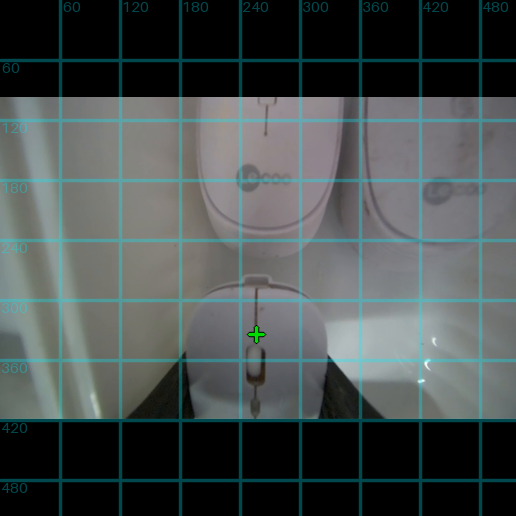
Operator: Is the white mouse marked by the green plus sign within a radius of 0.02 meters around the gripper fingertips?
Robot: no
